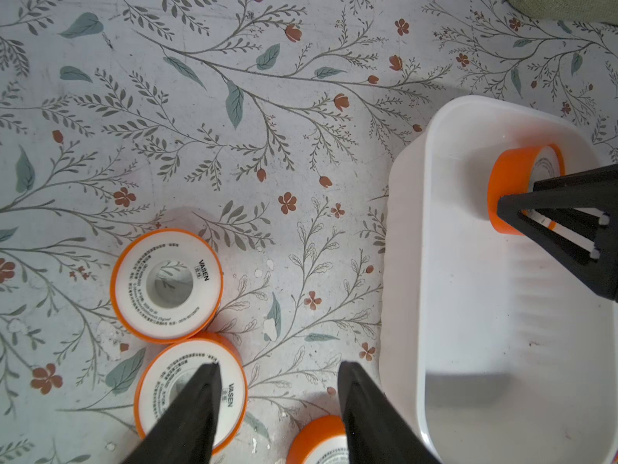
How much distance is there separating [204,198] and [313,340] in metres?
0.139

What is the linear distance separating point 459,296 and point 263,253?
0.585ft

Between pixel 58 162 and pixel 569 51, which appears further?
pixel 569 51

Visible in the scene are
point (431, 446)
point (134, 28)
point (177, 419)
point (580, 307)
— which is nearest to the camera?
point (177, 419)

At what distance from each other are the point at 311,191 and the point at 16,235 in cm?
21.8

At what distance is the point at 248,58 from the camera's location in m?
0.222

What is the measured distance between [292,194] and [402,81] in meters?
0.153

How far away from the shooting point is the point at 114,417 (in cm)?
17.0

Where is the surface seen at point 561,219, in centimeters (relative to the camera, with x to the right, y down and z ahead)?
(17.6, -0.8, 19.8)

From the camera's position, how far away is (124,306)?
0.160 m

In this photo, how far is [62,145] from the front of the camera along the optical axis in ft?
0.582

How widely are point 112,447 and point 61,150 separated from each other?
20.2 centimetres

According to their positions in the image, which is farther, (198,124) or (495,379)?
(495,379)

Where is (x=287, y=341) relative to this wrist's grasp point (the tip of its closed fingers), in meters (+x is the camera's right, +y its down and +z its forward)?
(-0.010, 0.032, 0.113)

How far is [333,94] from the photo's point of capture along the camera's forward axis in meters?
0.240

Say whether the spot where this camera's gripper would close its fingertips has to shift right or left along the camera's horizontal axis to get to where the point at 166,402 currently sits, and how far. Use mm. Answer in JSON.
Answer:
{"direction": "left", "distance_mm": 84}

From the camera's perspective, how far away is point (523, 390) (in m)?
0.242

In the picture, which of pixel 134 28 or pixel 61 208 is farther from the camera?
pixel 134 28

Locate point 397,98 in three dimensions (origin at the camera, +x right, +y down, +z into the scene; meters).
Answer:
(0.084, -0.120, 0.256)

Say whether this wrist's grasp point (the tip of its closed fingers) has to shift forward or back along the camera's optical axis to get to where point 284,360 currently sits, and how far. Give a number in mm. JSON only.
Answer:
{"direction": "forward", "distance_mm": 110}

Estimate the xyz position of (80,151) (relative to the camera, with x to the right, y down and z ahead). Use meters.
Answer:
(-0.171, -0.056, 0.180)

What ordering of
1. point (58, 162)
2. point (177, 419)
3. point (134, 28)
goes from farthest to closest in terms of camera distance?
point (134, 28) > point (58, 162) > point (177, 419)

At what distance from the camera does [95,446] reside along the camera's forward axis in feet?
0.544

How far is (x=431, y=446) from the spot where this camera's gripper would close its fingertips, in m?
0.117

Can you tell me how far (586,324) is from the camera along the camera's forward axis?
0.727ft

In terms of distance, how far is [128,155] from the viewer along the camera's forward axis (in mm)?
189

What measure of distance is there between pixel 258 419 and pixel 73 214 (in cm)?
19.8
